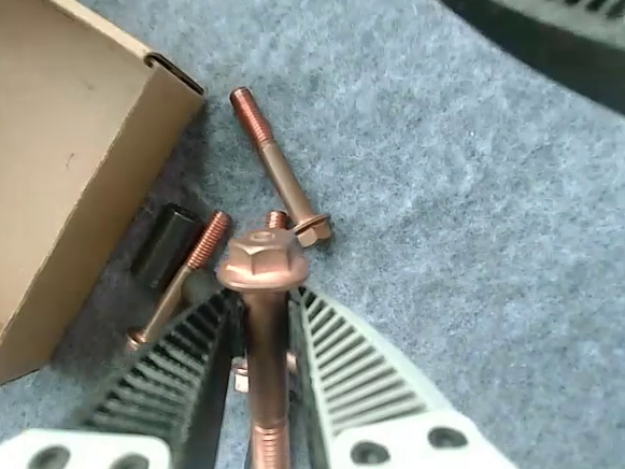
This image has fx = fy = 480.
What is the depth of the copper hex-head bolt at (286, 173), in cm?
20.7
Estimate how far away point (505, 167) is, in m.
0.196
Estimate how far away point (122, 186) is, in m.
0.196
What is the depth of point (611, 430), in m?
0.189
